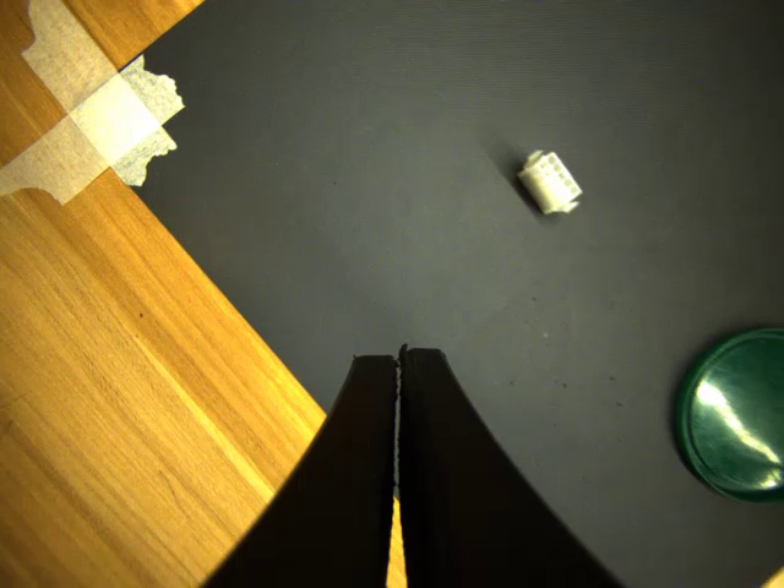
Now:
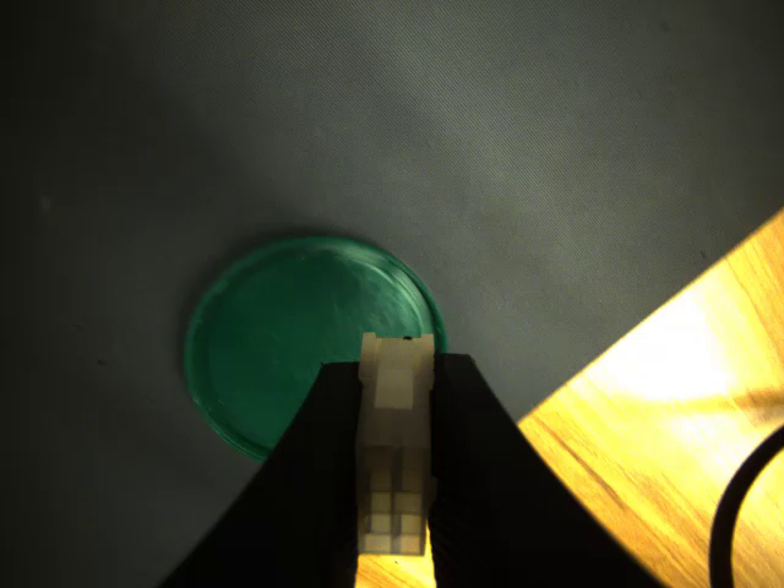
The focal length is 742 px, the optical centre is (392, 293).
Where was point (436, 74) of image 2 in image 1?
out of view
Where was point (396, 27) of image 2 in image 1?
out of view
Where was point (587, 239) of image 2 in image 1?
out of view
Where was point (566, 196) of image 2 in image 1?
out of view
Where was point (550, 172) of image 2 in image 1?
out of view
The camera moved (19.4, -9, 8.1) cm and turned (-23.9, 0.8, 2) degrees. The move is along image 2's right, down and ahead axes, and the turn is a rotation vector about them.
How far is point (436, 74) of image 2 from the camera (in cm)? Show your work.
In image 1: out of view, so can't triangulate
Depth ~ 19.8 cm
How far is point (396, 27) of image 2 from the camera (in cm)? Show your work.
In image 1: out of view, so can't triangulate
Depth ~ 19.4 cm
